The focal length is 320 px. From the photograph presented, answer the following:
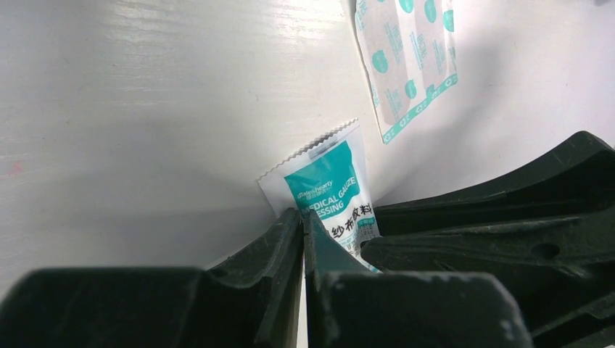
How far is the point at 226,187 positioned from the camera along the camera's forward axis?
0.125 m

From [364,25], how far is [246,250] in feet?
0.344

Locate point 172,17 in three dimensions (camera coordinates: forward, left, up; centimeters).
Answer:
(9.2, 4.1, 4.7)

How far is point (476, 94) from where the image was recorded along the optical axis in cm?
21.2

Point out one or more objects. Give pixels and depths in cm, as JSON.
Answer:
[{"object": "gauze packet", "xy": [330, 192], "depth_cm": 15.0}]

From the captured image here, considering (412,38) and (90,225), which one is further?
(412,38)

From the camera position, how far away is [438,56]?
0.172 metres

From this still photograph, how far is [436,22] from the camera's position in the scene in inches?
6.30

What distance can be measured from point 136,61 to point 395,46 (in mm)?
112

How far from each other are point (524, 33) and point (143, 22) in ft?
0.802

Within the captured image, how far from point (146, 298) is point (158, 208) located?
8.9 centimetres

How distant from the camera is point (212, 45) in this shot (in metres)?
0.102

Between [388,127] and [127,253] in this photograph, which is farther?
[388,127]

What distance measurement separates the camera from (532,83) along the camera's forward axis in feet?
0.849

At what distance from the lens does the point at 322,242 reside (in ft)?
0.324

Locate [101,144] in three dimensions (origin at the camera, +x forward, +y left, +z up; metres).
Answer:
(0.094, 0.063, 0.010)

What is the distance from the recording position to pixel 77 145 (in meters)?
0.090

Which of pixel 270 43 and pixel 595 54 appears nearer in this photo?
pixel 270 43
